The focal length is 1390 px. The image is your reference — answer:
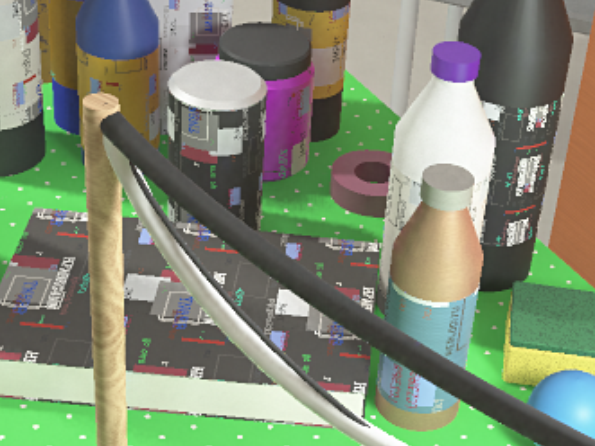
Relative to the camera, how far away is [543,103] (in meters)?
0.91

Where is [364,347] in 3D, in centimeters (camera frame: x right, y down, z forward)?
(4.2, 7.9, 87.8)

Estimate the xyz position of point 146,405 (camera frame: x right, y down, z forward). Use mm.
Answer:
(-92, 112, 864)

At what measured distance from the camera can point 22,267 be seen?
92.9 centimetres

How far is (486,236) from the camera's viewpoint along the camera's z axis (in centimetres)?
96.0

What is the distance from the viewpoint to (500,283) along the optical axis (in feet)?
3.23

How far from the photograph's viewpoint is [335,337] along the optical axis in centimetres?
88.5

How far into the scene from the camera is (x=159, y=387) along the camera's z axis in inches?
33.67

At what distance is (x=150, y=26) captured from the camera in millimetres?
1026

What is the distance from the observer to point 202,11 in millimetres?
1081

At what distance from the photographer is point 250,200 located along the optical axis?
992 mm
